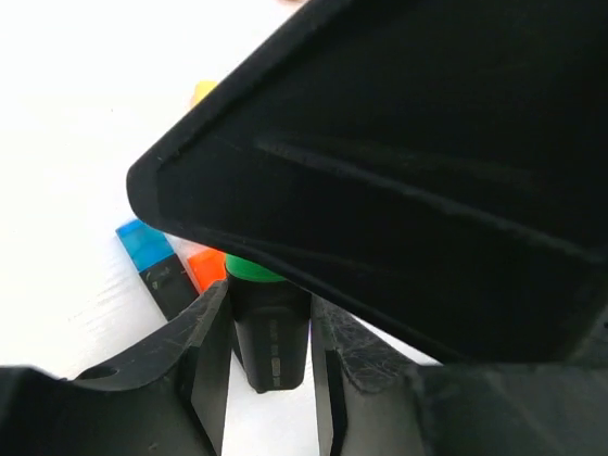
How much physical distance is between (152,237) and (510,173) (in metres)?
0.250

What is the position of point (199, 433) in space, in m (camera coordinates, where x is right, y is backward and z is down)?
(-0.022, -0.086, 0.043)

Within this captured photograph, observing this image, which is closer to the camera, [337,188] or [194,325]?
[337,188]

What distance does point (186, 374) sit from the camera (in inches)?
3.03

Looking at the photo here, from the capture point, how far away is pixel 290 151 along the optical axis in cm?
7.2

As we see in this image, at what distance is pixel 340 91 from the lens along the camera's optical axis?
6.5cm

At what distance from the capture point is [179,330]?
9.6cm

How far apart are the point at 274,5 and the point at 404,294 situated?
333 mm

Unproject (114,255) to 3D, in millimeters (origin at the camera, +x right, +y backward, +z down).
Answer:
(-126, -277, 18)

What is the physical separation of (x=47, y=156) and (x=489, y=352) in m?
0.294

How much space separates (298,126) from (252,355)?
0.106 m

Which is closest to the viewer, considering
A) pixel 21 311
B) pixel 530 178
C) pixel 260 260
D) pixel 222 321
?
pixel 530 178

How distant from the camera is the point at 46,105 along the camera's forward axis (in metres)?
0.281

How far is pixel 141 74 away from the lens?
0.304 meters

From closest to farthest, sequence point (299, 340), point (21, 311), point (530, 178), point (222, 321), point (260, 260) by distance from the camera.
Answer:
point (530, 178)
point (260, 260)
point (222, 321)
point (299, 340)
point (21, 311)

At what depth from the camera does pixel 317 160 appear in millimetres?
71

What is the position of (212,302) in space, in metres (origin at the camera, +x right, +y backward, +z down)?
(-0.026, -0.118, 0.021)

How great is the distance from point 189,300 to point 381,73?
24.1cm

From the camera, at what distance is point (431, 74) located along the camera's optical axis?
6.0cm

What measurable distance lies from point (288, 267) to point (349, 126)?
0.099 ft

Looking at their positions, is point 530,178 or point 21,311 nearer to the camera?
point 530,178

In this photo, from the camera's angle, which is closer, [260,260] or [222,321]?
[260,260]

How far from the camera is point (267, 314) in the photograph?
13.8 cm
